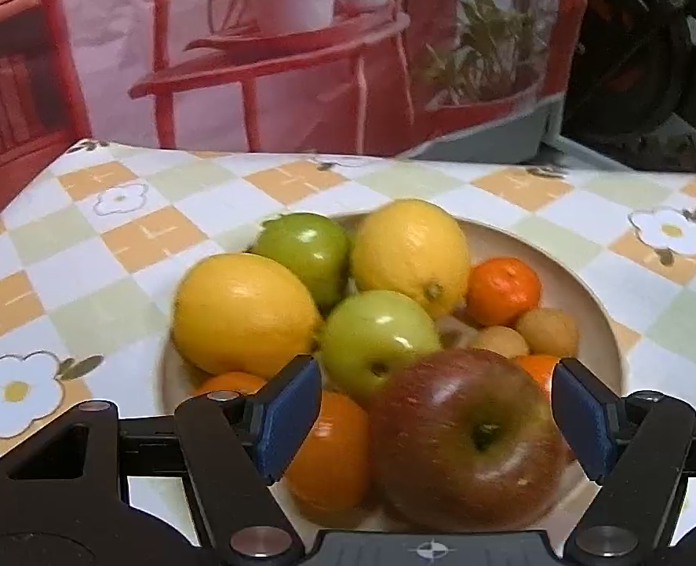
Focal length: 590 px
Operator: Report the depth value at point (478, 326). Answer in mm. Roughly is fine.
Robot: 279 mm.
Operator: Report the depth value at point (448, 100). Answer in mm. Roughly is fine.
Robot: 1032 mm.
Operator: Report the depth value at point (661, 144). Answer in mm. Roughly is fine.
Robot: 1292 mm.
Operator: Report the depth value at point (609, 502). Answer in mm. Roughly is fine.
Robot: 68 mm.
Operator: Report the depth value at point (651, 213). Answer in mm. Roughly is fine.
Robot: 361 mm.
